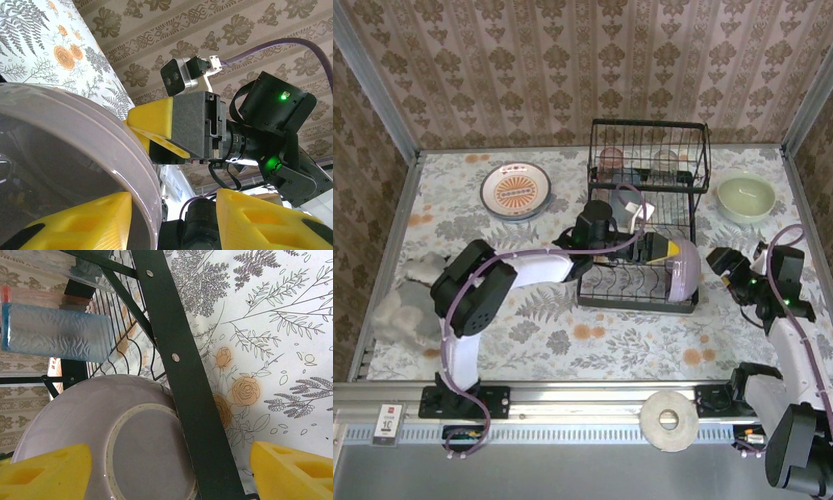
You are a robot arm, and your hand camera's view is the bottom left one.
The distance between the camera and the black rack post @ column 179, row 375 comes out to 171 mm.
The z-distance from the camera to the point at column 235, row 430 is 191 mm.
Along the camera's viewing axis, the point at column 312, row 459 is 72 mm out.
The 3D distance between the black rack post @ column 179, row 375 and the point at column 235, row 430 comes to 78 mm.
